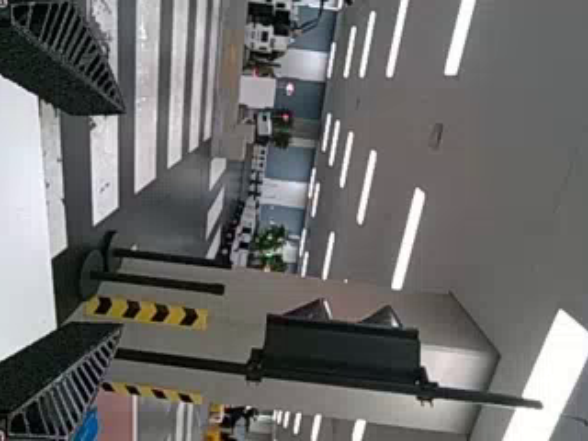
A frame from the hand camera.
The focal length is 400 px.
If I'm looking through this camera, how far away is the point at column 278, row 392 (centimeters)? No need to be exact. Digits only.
271
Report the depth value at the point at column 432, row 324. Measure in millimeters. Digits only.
2876
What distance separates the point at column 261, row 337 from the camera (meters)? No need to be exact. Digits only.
2.60
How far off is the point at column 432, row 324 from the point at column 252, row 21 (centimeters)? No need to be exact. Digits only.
760
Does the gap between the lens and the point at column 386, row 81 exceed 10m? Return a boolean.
false
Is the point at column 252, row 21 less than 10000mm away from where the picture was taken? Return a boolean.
true
